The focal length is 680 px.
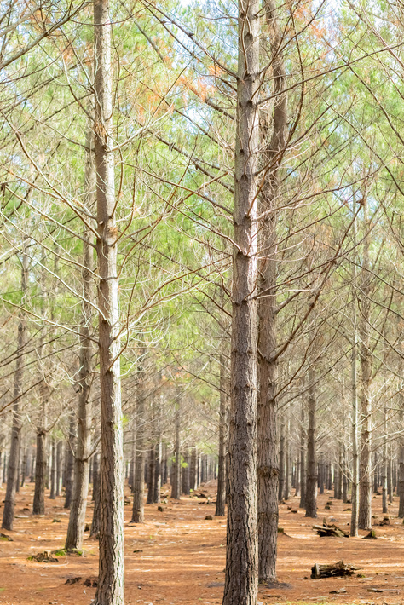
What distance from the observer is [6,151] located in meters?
9.94

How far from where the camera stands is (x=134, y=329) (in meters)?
7.76

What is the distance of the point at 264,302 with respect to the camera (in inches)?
367

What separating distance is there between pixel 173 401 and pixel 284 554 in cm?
835

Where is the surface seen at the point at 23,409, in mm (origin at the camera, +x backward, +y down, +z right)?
(-18148, 2826, -4728)

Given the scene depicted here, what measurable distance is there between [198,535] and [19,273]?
25.7 ft

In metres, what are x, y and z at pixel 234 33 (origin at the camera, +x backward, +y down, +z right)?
(-7.47, -2.98, 0.36)

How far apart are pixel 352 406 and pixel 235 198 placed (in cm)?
1149

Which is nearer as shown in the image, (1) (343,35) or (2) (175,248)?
(1) (343,35)

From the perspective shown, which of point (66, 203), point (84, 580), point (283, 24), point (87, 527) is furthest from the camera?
point (87, 527)

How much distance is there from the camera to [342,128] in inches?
411

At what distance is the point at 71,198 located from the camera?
6.32m

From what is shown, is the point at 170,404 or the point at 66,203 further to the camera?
the point at 170,404

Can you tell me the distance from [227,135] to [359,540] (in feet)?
39.4

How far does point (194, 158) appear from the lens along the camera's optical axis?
20.9 ft

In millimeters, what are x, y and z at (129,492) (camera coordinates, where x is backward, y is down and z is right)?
(-35200, 9688, -3686)

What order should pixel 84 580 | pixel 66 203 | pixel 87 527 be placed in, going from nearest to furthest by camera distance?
pixel 66 203 → pixel 84 580 → pixel 87 527

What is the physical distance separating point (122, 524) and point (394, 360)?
44.3ft

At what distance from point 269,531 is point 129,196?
15.6 ft

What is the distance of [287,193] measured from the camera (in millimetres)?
8492

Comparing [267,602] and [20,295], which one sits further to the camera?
[20,295]

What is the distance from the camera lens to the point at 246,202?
598cm

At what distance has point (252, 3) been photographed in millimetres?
6043
